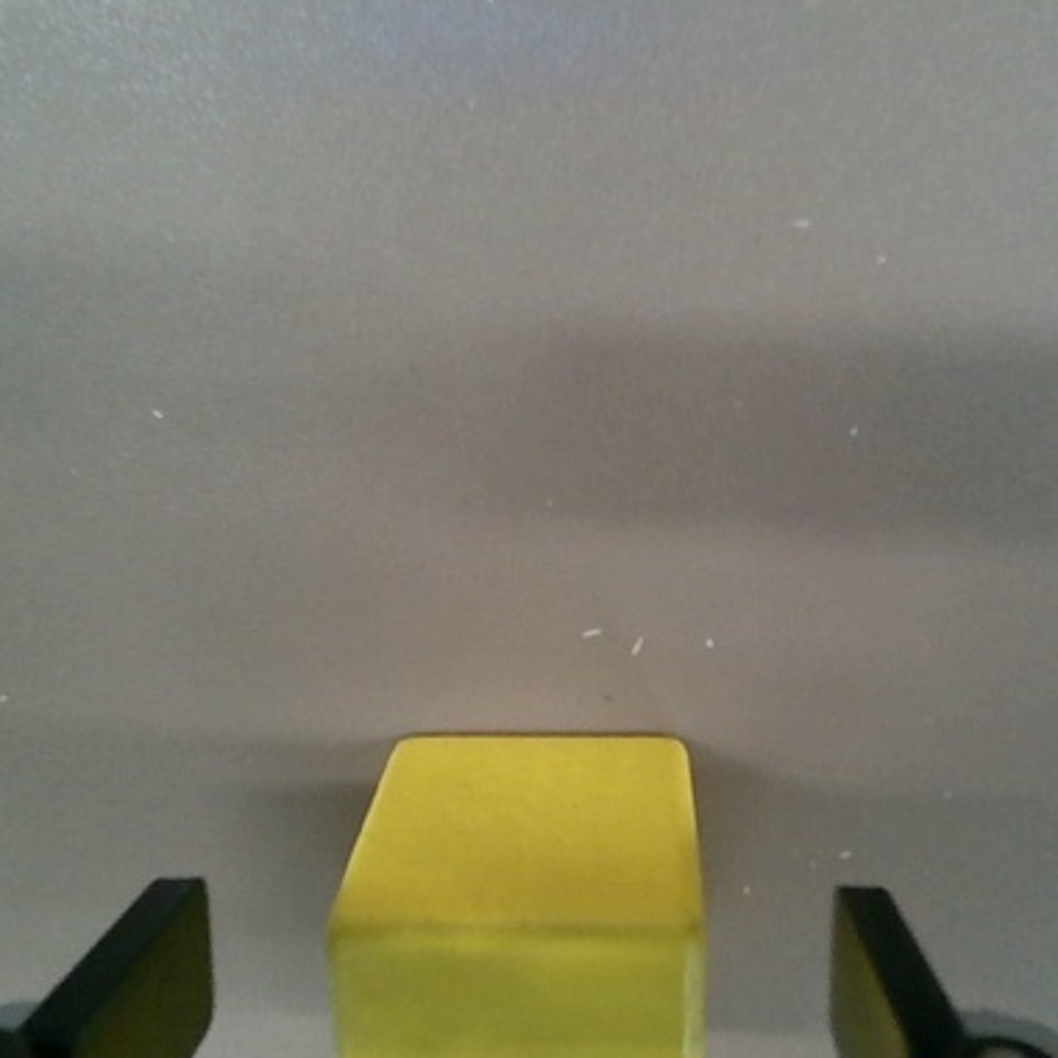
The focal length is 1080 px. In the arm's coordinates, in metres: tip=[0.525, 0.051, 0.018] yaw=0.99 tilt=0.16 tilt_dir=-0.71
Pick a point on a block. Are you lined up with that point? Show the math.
Block: at (519, 928)
Spot straight below the gripper: (531, 914)
Error right in the image ≈ 0.001 m
Error up in the image ≈ 0.015 m
Image right, in the arm's axes = (cos(yaw), sin(yaw)) = (cos(0.99), sin(0.99)) = (0.549, 0.836)
Image up, in the arm's axes = (-sin(yaw), cos(yaw)) = (-0.836, 0.549)
Move = error right × image right + error up × image up = 0.001 × (0.549, 0.836) + 0.015 × (-0.836, 0.549) = (-0.012, 0.009) m
Goal = tip + move = (0.525, 0.051) + (-0.012, 0.009) = (0.513, 0.060) m
Distance to move = √((-0.012)² + 0.009²) = 0.015 m
Lined up (within 0.02 m)? 0.015 < 0.02, so yes
